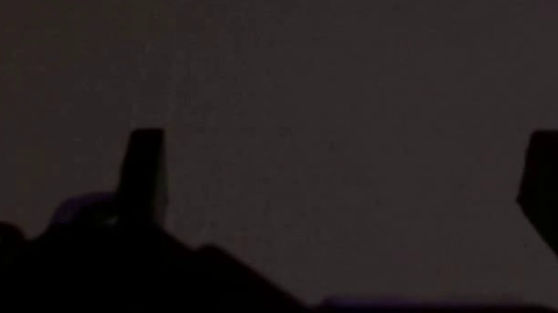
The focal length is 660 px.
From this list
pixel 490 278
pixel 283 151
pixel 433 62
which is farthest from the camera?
pixel 433 62

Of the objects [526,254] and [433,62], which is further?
[433,62]

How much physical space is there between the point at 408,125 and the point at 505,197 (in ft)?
0.197

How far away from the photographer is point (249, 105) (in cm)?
35.5

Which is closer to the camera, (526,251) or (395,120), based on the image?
(526,251)

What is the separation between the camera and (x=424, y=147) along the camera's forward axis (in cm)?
33.8

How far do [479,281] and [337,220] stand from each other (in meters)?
0.063

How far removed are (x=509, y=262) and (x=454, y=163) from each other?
0.191ft

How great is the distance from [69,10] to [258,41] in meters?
0.127

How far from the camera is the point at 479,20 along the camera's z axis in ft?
1.400

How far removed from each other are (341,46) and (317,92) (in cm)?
4.8

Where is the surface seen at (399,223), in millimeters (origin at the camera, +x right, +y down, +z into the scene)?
(53, 29, 304)

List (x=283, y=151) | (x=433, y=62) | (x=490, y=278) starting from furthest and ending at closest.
1. (x=433, y=62)
2. (x=283, y=151)
3. (x=490, y=278)

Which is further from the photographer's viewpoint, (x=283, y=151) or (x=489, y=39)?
(x=489, y=39)

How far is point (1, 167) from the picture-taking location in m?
0.314

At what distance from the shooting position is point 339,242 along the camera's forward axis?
0.295m

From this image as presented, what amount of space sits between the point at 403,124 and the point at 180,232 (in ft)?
0.431

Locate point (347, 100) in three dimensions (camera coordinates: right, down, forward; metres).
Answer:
(0.036, -0.030, 0.362)

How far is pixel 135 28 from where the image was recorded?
0.403 m

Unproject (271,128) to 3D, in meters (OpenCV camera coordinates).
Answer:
(-0.004, -0.015, 0.343)

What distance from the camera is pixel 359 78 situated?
0.377 meters

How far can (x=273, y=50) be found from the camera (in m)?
0.394

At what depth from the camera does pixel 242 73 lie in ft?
1.229
